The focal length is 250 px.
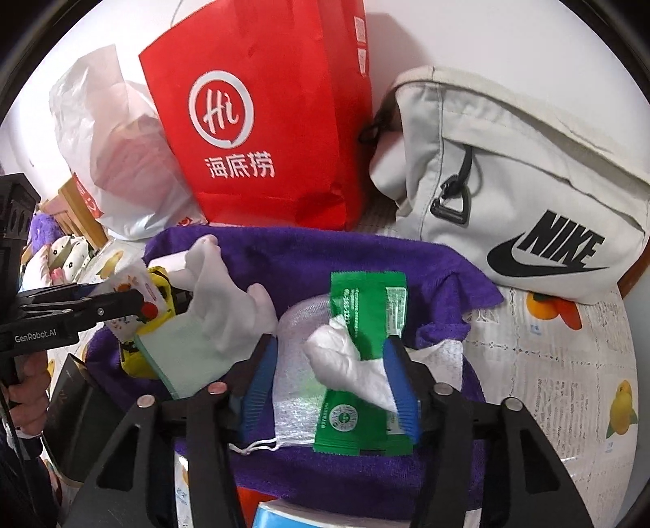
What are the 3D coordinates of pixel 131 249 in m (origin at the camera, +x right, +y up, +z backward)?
(-0.334, 0.046, -0.321)

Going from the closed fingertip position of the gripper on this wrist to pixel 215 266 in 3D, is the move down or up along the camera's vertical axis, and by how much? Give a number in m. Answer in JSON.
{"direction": "up", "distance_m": 0.044}

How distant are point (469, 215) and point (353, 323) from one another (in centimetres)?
12.5

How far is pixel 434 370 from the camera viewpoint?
0.12 m

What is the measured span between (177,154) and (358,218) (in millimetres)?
244

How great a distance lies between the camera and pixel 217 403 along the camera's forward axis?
0.07 metres

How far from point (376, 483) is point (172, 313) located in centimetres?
20.9

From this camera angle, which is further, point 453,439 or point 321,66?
point 321,66

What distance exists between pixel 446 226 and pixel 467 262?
3.5cm

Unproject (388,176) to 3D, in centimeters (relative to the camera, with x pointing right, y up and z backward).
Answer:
(5.4, 9.3, -21.5)

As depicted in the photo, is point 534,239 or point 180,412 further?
point 534,239

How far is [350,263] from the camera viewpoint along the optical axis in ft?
0.75

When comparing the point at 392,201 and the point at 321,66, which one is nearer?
the point at 321,66

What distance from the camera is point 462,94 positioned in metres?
0.13

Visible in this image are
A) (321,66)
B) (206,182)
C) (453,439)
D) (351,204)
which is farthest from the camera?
(206,182)

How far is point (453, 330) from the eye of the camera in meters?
0.15

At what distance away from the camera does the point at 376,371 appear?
0.410ft

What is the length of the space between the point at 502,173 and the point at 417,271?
0.360ft

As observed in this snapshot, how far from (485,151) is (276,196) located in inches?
7.90

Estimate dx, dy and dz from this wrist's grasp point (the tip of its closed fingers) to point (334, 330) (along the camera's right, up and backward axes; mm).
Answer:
(1, 6, -11)

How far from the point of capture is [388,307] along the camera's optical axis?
0.16 m

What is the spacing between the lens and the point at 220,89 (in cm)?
16.3

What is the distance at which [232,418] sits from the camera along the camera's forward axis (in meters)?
0.07

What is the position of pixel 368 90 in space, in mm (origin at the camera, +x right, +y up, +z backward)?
(40, 196, -208)

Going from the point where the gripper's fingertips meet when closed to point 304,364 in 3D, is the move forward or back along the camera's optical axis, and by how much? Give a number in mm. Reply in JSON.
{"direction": "forward", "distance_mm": 32}

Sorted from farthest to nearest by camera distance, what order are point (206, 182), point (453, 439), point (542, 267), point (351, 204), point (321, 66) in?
point (206, 182)
point (351, 204)
point (542, 267)
point (321, 66)
point (453, 439)

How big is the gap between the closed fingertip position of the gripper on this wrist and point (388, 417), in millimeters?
51
